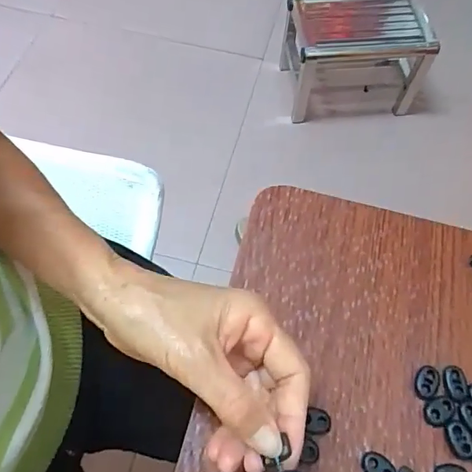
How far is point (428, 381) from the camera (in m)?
0.308
